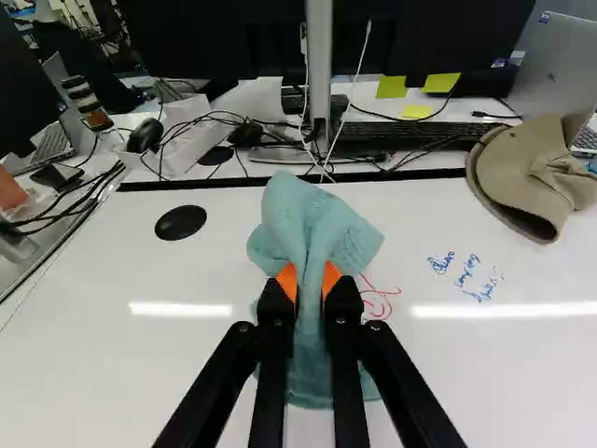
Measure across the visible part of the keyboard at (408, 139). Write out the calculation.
Physical size: about 30.5 cm
Opposite edges: (339, 139), (478, 139)
Size in pixels = 478 - 339 = 139 px
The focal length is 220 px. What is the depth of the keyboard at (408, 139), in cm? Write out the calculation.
Depth = focal length * physical size / size in pixels = 220 * 30.5 / 139 = 48.3 cm
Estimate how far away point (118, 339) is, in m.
0.262
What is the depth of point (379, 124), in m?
0.553
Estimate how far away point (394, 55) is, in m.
0.431
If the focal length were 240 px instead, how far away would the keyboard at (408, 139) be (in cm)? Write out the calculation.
Depth = focal length * physical size / size in pixels = 240 * 30.5 / 139 = 52.7 cm
